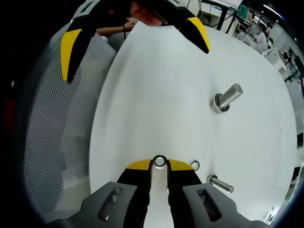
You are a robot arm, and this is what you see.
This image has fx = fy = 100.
distance from camera to the slim small bolt at (220, 184)? Answer: Around 3.7 inches.
Find the distance between the spot at (227, 171) and the camera. Answer: Around 5.1 inches.
Is the large bolt at (228, 97) less than 8 inches away from where the picture was taken? (Y/N) Answer: Y.
2 inches — is the spot at (165, 160) closer than that to the camera? (Y/N) Answer: N.
Report the depth value at the spot at (207, 168). Answer: Around 5.3 inches.
